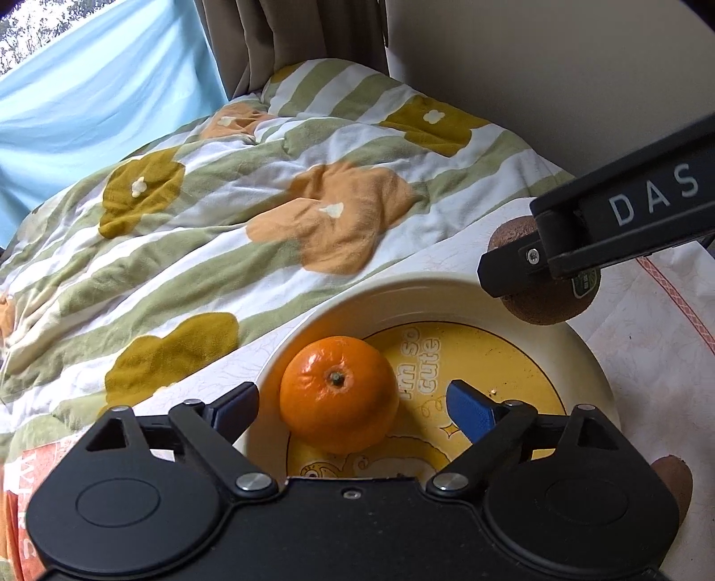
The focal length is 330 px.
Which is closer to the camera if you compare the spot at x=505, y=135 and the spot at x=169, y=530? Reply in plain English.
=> Looking at the spot at x=505, y=135 and the spot at x=169, y=530, what sits nearer the lens is the spot at x=169, y=530.
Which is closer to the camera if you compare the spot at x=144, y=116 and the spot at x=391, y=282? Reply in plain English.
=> Looking at the spot at x=144, y=116 and the spot at x=391, y=282, what sits nearer the lens is the spot at x=391, y=282.
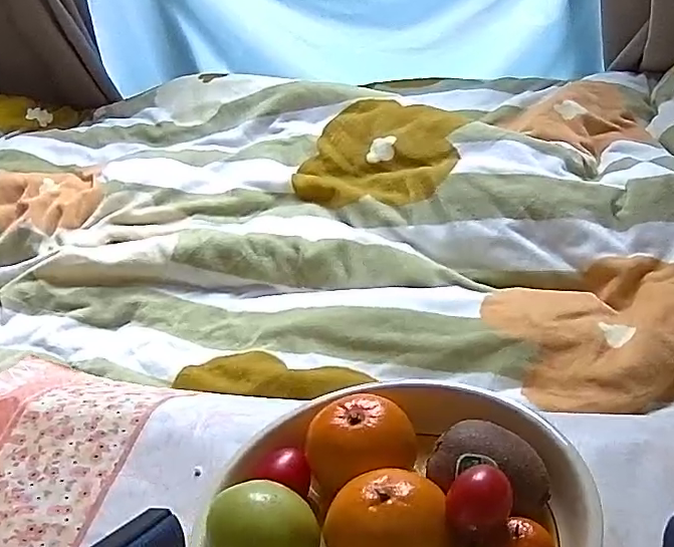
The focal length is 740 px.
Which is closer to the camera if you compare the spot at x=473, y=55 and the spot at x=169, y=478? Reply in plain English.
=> Looking at the spot at x=473, y=55 and the spot at x=169, y=478, what sits nearer the lens is the spot at x=169, y=478.
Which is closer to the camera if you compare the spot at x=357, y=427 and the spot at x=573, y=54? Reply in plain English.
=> Looking at the spot at x=357, y=427 and the spot at x=573, y=54, what sits nearer the lens is the spot at x=357, y=427.
